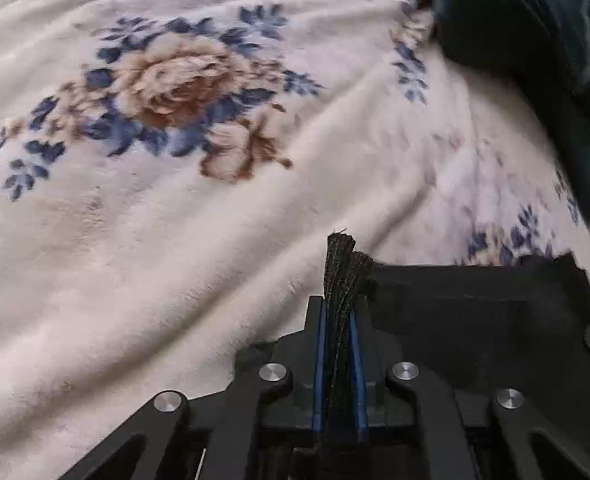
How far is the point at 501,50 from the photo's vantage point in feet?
1.059

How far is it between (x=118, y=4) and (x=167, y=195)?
0.210 m

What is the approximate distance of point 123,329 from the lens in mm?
149

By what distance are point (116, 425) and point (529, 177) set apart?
0.433m

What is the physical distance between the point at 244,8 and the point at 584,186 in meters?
0.477

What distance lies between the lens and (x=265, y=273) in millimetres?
185

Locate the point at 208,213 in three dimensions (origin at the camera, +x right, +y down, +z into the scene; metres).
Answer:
(-0.049, -0.014, 0.187)

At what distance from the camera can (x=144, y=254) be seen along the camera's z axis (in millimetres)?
166

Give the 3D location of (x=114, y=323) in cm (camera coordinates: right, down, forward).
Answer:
(-9.1, 4.2, 14.9)

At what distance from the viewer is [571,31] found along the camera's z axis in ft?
0.899

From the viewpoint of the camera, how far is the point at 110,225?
0.166 meters

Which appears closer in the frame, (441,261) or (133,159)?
(133,159)

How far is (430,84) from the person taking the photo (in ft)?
1.028

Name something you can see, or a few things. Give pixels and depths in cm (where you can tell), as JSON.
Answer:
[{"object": "black knitted garment", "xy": [474, 310]}, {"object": "floral blanket", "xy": [153, 94], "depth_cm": 20.3}]

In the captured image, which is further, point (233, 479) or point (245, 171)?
point (245, 171)

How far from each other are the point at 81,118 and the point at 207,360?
0.549 feet

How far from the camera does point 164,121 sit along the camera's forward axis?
0.651 feet

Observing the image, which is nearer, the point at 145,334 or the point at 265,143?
the point at 145,334
